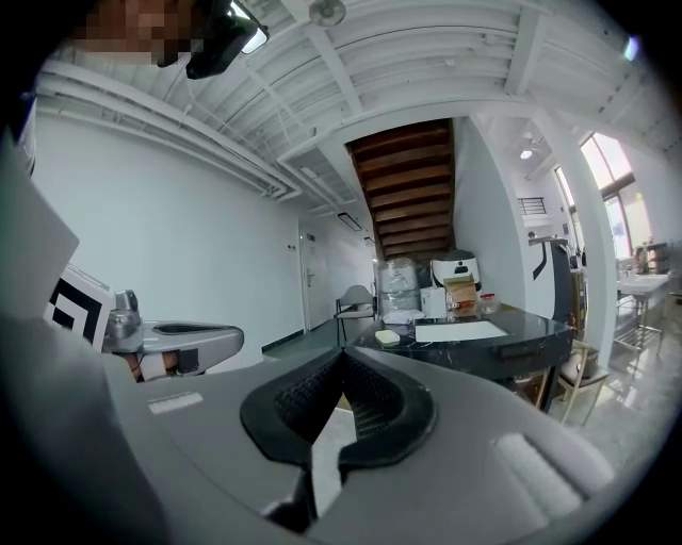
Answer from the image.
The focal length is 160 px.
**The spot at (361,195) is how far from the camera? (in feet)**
Its depth is about 9.3 ft.

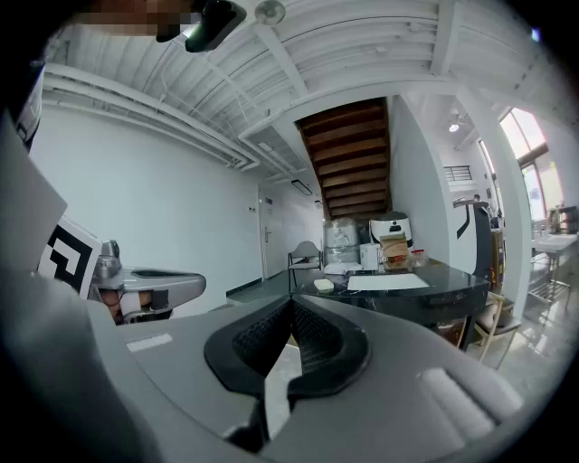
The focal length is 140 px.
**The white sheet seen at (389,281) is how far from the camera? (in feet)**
Its depth is about 2.3 ft.

